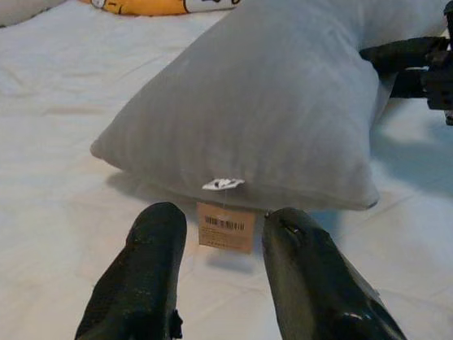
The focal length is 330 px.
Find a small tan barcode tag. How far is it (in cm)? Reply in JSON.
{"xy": [227, 227], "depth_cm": 25.6}
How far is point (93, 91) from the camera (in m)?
0.564
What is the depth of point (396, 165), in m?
0.351
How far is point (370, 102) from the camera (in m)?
0.235
